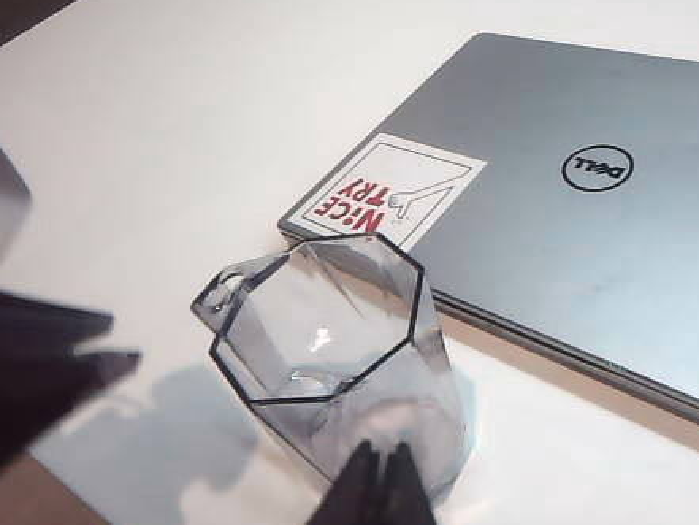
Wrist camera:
**Question:** tool tip to the laptop at <682, 226>, distance please
Answer in centimetres. Just the number.
**Answer:** 29.3

